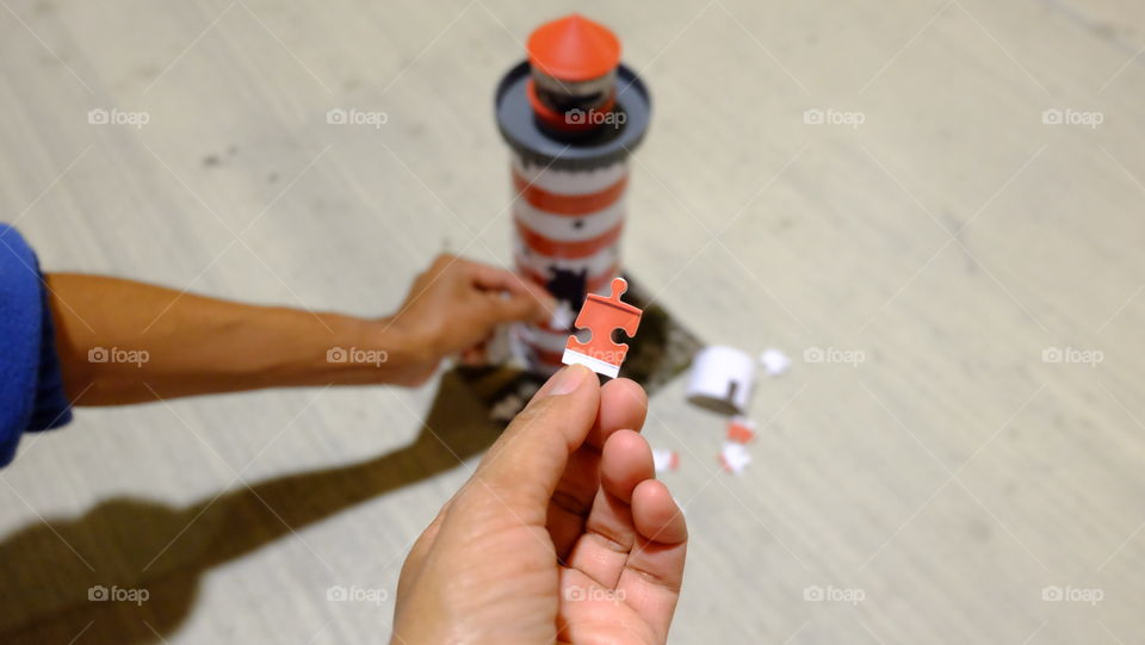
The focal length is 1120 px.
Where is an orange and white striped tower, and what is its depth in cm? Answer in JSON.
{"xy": [568, 168], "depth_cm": 76.8}
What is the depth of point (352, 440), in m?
0.912
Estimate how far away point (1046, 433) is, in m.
0.908
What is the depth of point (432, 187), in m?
1.063
